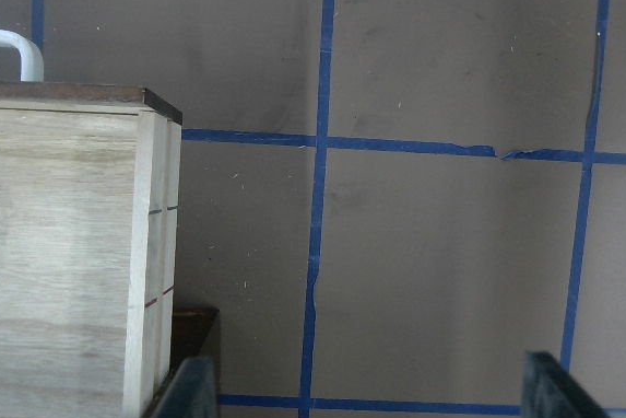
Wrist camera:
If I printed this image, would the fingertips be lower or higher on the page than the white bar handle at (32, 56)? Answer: In the image, the fingertips appear lower than the white bar handle at (32, 56).
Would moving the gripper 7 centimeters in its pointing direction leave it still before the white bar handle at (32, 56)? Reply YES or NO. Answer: YES
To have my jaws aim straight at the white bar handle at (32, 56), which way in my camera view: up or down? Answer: Up, as the camera sees it.
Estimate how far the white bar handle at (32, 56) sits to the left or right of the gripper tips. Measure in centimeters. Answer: For the white bar handle at (32, 56): 19.8 centimeters to the left.
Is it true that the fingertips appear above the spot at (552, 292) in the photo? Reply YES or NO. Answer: NO.
